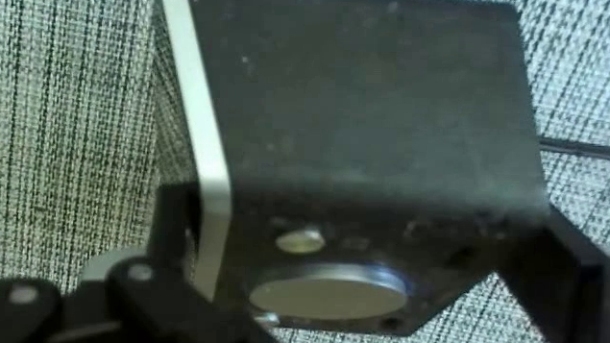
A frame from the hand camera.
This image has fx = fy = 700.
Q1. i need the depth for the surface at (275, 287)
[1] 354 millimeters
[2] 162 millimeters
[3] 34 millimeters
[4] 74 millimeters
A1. [2] 162 millimeters

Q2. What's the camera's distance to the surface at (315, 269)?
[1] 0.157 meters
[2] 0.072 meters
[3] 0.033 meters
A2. [1] 0.157 meters

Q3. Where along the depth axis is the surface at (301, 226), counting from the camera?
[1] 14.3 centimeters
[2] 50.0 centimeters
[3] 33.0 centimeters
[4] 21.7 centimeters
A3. [1] 14.3 centimeters

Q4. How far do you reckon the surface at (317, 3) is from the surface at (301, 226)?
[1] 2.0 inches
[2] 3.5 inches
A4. [1] 2.0 inches

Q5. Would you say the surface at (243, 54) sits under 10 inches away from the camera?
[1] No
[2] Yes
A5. [2] Yes

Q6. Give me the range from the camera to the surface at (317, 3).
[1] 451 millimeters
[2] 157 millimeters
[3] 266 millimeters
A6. [2] 157 millimeters

